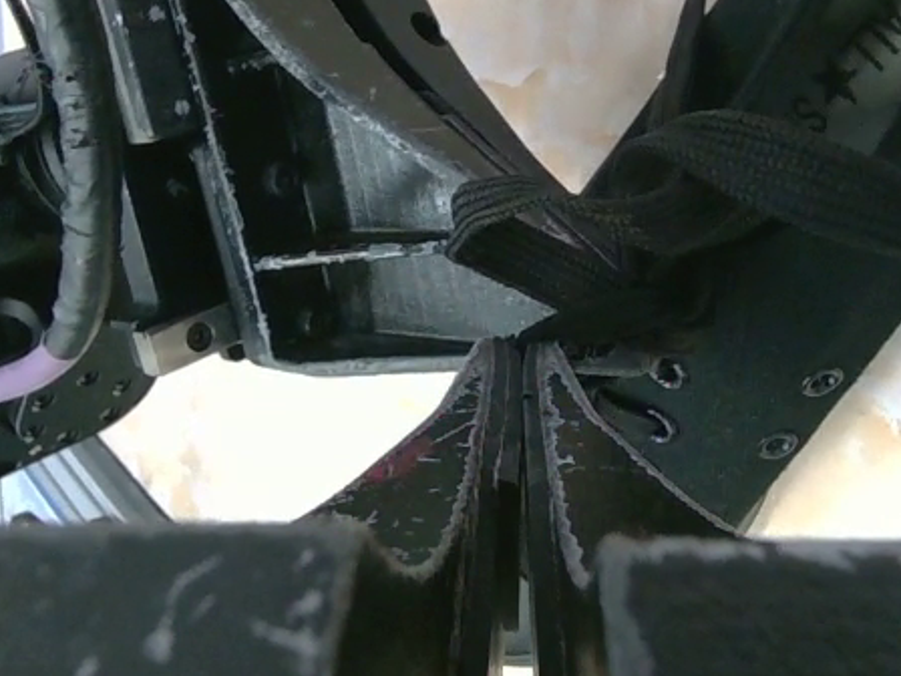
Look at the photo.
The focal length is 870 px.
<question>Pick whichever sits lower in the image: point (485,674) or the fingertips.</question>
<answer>In the image, point (485,674) appears lower than the fingertips.</answer>
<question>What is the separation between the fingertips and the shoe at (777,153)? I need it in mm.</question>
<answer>It measures 57 millimeters.</answer>
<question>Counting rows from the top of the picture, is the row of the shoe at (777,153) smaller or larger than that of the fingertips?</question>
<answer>The row number is smaller for the shoe at (777,153).</answer>
